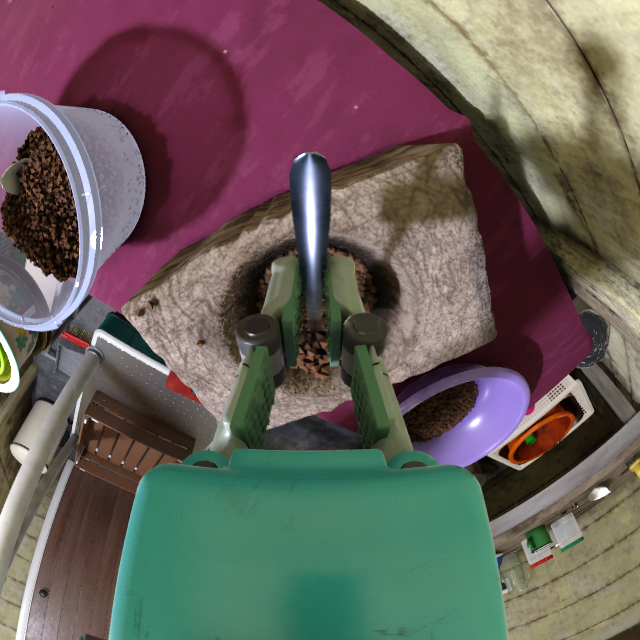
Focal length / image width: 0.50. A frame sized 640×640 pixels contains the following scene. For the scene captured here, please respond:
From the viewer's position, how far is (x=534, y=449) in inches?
44.25

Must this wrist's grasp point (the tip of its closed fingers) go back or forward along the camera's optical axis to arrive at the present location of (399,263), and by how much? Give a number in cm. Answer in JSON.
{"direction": "forward", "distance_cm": 8.7}

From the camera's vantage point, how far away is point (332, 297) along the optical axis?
0.380 ft

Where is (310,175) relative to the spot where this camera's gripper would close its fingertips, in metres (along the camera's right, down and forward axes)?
(0.000, -0.037, -0.040)

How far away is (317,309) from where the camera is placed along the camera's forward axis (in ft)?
0.52

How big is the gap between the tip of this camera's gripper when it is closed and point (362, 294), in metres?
0.15

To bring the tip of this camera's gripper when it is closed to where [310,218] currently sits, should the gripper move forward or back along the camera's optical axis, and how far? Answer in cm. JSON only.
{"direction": "back", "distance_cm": 2.5}

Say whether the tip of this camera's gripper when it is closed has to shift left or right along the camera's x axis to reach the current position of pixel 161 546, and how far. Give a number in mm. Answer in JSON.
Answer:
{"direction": "left", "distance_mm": 25}

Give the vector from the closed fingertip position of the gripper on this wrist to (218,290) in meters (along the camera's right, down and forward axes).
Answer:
(-0.071, -0.012, 0.086)

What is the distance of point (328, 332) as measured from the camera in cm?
11.3

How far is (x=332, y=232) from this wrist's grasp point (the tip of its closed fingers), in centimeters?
8.8

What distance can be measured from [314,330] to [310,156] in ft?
0.37

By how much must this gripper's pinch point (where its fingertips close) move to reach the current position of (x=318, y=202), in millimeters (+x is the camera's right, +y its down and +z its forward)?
(2, -31, -30)

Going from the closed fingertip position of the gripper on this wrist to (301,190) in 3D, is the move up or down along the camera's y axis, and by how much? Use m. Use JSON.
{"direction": "up", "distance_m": 0.034}

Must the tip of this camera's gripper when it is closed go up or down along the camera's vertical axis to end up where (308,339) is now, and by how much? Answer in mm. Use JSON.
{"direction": "down", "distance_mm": 22}

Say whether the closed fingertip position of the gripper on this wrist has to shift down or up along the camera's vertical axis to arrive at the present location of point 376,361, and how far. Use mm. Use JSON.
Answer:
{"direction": "down", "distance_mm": 22}

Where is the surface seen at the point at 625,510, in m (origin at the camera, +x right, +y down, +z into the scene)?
(1.393, 0.868, 0.770)

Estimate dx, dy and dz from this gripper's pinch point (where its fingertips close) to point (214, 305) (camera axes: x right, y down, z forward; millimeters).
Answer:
(-76, -1, 93)
